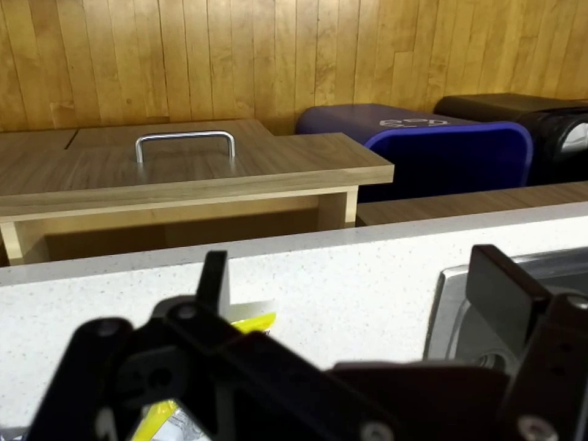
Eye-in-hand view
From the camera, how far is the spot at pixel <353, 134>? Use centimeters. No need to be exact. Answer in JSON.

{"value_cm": 88}

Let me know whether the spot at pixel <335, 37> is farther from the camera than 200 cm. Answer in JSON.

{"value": false}

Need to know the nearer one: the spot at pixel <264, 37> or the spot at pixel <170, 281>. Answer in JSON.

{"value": "spot at pixel <170, 281>"}

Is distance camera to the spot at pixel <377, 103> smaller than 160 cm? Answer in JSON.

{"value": true}

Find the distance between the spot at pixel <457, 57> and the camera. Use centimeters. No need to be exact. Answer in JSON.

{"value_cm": 130}

